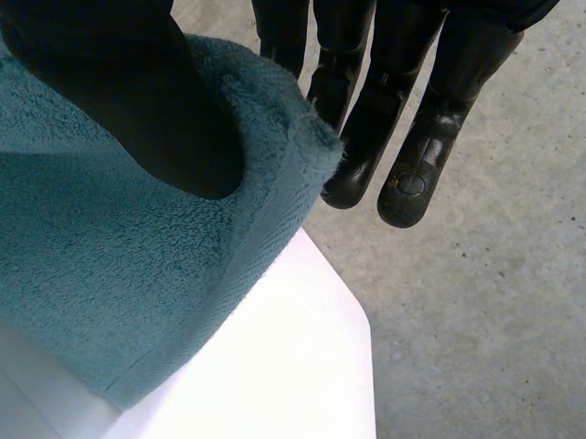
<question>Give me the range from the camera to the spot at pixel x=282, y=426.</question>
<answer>30.3 cm from the camera.</answer>
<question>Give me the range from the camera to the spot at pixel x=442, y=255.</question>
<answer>66.0 cm from the camera.</answer>
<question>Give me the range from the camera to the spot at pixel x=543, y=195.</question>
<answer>60.6 cm from the camera.</answer>
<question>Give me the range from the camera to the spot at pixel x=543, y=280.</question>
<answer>64.0 cm from the camera.</answer>
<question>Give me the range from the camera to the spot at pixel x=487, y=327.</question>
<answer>67.9 cm from the camera.</answer>
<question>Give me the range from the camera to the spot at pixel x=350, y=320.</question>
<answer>60.8 cm from the camera.</answer>
